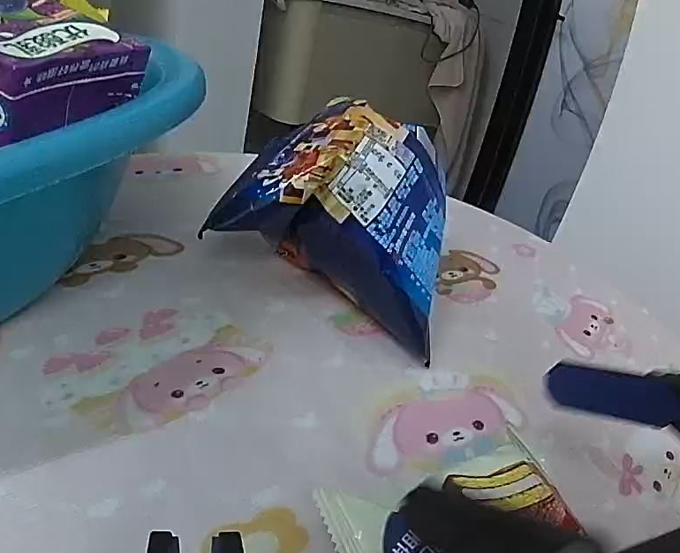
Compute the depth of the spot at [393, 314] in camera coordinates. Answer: 24.5 centimetres
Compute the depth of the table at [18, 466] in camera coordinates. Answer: 14.8 centimetres
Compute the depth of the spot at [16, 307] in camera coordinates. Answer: 19.9 centimetres
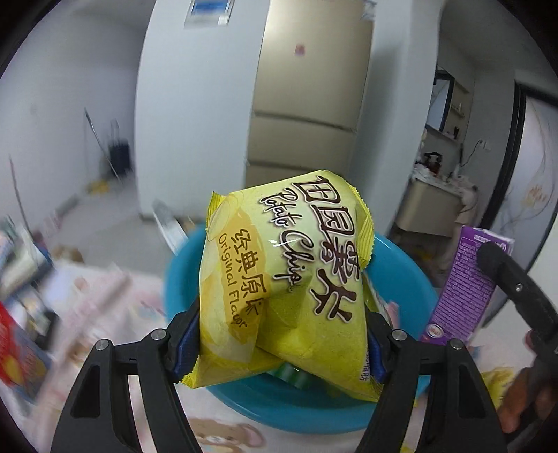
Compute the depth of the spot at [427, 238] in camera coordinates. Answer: 193.4 centimetres
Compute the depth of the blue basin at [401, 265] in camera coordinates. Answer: 29.8 centimetres
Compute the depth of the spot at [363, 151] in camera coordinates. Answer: 131.7 centimetres
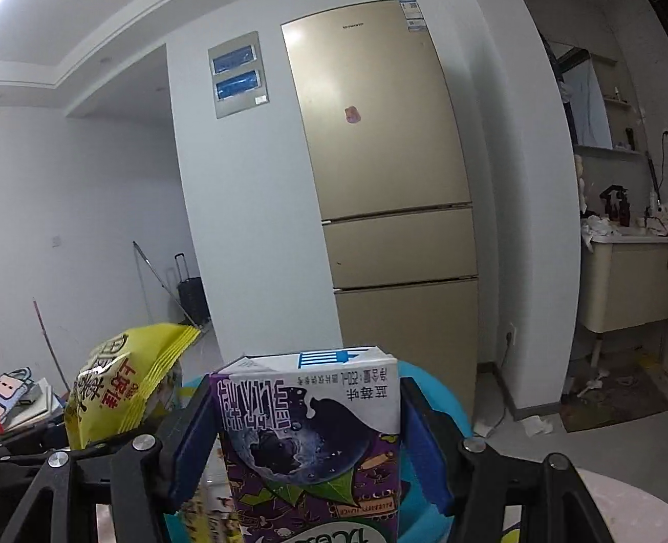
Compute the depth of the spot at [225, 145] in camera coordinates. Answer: 158.0 centimetres
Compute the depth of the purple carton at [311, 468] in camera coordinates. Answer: 9.3 centimetres
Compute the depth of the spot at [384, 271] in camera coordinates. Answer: 107.8 centimetres
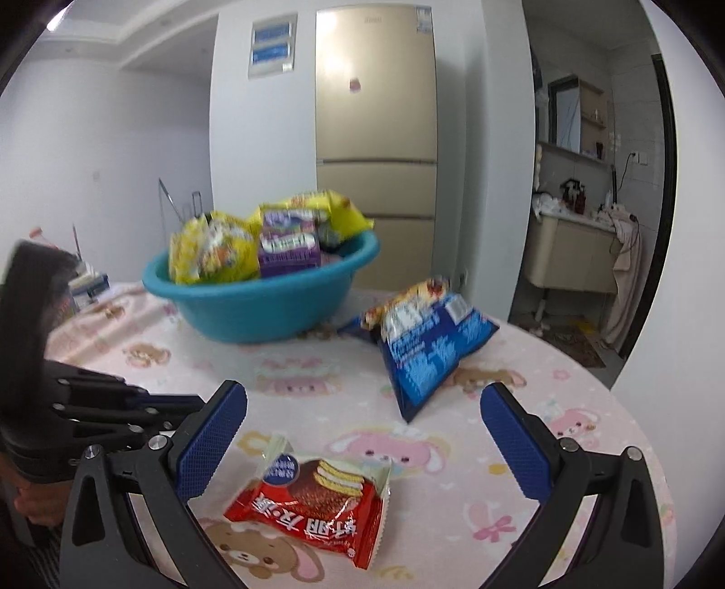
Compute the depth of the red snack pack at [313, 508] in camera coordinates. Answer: 12.7 centimetres
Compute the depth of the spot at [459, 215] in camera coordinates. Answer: 160.2 centimetres
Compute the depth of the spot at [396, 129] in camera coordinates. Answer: 98.2 centimetres
